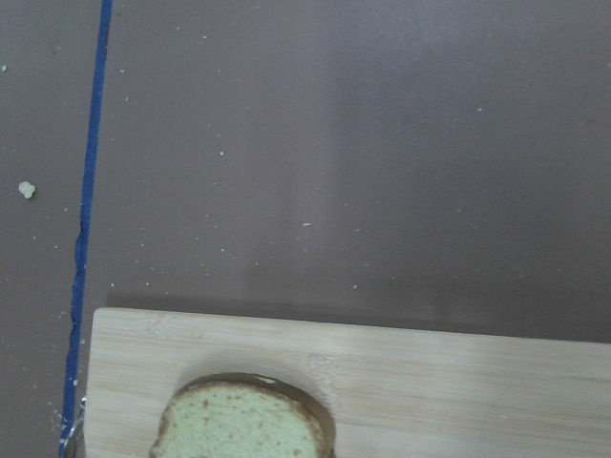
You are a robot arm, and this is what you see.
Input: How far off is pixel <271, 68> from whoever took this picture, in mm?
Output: 312 mm.
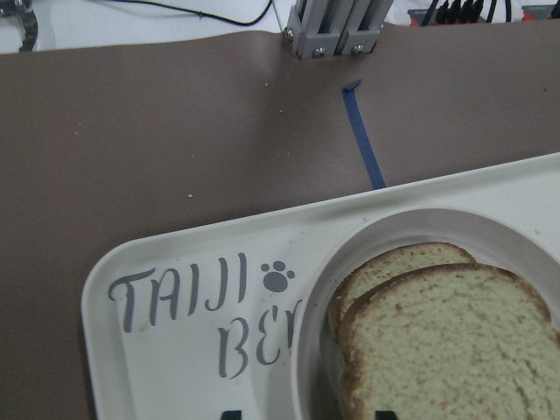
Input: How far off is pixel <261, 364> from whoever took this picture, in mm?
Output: 232 mm.
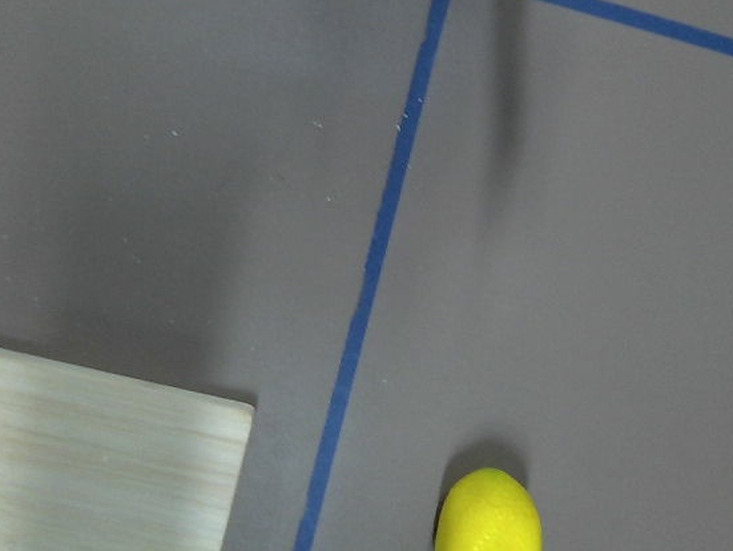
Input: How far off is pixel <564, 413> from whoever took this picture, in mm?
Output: 361 mm.
